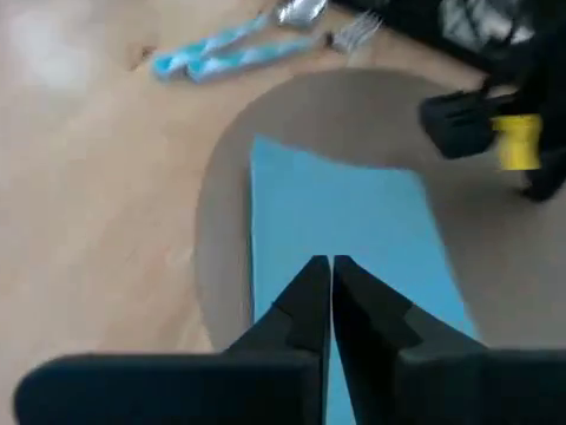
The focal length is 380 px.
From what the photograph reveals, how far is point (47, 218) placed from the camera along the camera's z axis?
7.28 inches

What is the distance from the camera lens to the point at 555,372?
3.3cm

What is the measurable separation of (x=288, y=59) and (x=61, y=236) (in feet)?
0.761

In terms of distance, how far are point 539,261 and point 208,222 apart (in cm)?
22.4

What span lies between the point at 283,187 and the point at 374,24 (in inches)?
10.49

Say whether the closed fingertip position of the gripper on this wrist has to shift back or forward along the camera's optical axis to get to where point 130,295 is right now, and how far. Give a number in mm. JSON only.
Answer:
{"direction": "forward", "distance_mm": 64}

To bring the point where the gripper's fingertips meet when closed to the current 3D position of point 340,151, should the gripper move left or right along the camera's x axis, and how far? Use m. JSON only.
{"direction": "right", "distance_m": 0.028}

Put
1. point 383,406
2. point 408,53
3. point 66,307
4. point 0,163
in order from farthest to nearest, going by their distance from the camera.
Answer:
1. point 408,53
2. point 0,163
3. point 66,307
4. point 383,406

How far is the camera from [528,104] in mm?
237

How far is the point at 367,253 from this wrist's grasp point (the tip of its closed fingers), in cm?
11.7

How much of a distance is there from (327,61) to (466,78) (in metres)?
0.160

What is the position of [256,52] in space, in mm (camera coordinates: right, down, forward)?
(-22, -131, 312)

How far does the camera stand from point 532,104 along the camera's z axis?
0.775ft

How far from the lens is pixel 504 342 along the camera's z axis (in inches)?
8.20

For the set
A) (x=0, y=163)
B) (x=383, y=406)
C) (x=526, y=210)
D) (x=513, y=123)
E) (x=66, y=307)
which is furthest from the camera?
(x=526, y=210)

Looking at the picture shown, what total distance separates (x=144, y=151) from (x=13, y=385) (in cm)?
13.1

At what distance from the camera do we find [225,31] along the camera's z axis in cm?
32.8

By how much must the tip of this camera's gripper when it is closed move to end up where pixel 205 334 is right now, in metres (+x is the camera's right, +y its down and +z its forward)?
(-0.047, 0.036, 0.062)

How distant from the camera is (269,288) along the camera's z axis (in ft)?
0.623

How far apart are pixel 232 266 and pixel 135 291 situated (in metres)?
0.047

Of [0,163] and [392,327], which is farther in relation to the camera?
[0,163]

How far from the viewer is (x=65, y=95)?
9.34 inches

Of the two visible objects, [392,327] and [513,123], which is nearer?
[392,327]

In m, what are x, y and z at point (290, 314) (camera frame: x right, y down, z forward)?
(0.001, 0.019, 0.070)

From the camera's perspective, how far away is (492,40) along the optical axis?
39.3 cm

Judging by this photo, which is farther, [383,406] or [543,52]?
[543,52]

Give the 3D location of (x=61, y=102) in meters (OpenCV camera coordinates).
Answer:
(-0.134, -0.067, 0.233)
